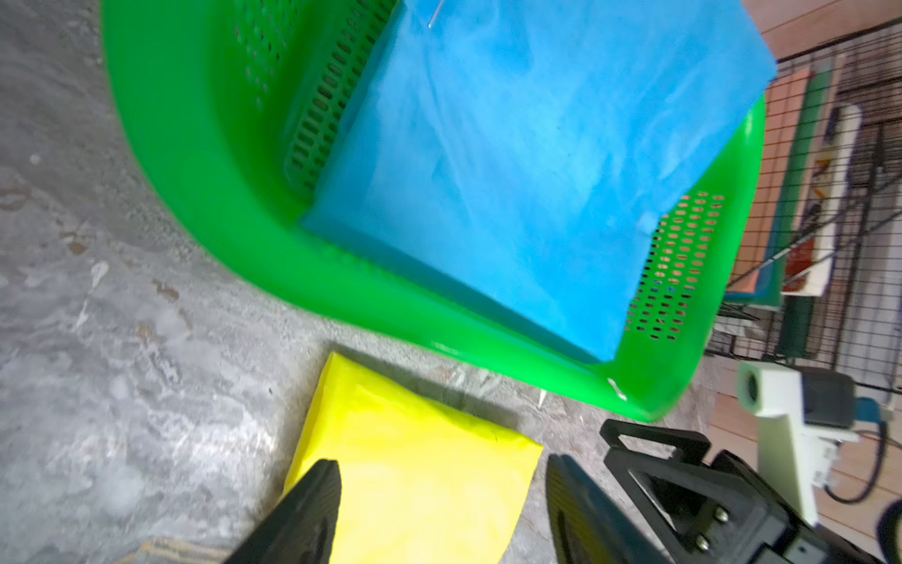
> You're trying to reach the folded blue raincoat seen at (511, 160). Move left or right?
Right
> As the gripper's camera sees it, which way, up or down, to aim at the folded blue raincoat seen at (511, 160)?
Up
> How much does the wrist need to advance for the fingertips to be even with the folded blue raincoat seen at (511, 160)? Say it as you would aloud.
Eleven centimetres
